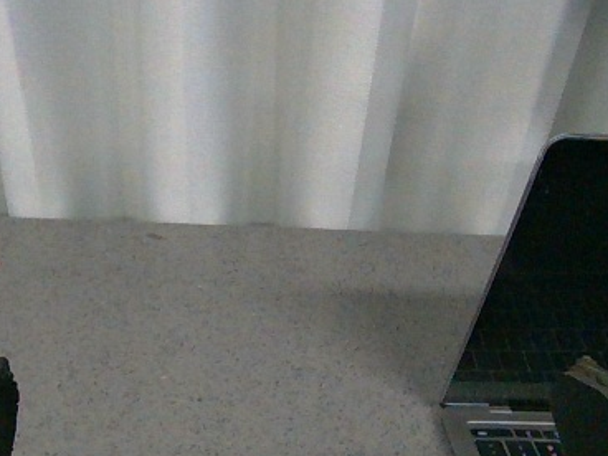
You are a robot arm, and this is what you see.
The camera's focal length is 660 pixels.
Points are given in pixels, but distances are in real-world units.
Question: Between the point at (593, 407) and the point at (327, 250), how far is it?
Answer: 0.523 metres

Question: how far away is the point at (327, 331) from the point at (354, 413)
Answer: 0.085 metres

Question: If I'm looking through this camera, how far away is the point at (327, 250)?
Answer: 0.618 metres

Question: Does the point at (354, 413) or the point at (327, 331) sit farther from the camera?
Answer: The point at (327, 331)

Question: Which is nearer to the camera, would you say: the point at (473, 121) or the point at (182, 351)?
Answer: The point at (182, 351)

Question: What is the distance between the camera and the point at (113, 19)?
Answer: 0.548 metres

